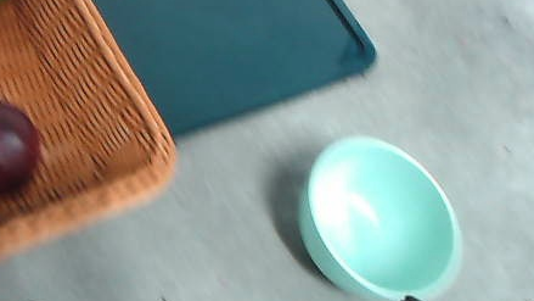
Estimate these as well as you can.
- To tow the bowl at (380,230) further from the centre of the photo, which side of it should the rope be tied to, right or left?
- Right.
- Would the wicker basket at (39,53) be left of centre in a horizontally flipped copy of this image?
- No.
